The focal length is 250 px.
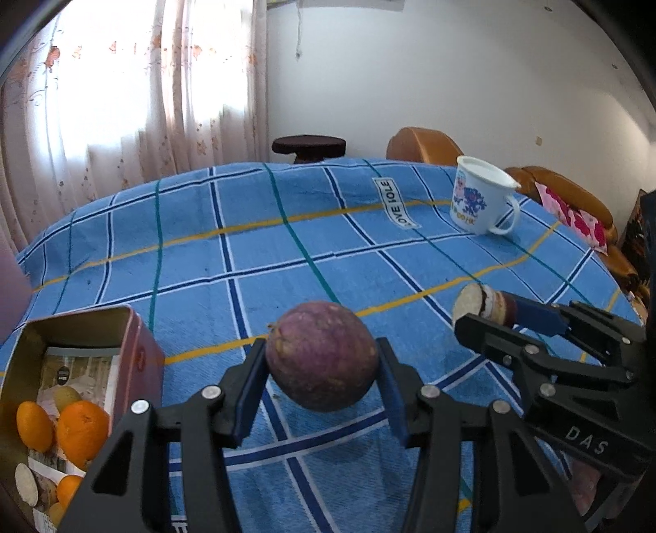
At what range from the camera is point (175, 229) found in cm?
25.9

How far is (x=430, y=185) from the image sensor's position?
357 mm

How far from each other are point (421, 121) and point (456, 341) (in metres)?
2.409

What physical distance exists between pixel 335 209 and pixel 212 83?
1.664 m

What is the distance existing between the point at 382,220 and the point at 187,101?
142.9 cm

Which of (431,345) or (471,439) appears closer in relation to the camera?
(471,439)

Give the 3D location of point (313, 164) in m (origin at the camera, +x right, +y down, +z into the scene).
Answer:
(-0.010, -0.159, 0.318)

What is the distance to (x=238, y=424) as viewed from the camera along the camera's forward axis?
0.213 ft

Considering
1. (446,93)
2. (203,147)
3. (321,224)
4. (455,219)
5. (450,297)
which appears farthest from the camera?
(446,93)

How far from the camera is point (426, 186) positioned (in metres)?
0.352

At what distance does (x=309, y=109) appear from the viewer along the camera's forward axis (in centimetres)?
194.7

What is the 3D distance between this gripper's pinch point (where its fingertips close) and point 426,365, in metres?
0.081

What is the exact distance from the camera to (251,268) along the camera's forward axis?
229mm

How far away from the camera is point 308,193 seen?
0.301m

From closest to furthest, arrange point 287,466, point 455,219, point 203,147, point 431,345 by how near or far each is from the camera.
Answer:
point 287,466 < point 431,345 < point 455,219 < point 203,147

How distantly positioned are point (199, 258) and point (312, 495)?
23.1cm

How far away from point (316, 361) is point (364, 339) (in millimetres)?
22

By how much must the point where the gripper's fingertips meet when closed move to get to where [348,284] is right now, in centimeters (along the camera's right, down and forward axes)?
(2.4, -3.1, 8.8)

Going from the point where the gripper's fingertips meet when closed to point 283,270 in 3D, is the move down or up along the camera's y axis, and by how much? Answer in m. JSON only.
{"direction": "up", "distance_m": 0.044}

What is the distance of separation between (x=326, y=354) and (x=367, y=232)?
22.6 centimetres

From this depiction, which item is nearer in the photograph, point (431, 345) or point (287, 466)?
point (287, 466)

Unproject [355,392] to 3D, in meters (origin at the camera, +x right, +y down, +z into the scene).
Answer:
(0.014, 0.044, 0.091)

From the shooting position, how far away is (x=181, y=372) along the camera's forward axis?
0.471 ft

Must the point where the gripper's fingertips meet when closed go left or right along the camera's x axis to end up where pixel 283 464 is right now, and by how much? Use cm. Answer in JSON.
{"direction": "left", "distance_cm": 2.0}

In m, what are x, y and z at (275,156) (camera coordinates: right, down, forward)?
(-0.429, -1.178, 2.140)

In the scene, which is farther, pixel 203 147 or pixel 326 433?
pixel 203 147

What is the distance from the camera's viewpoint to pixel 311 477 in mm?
102
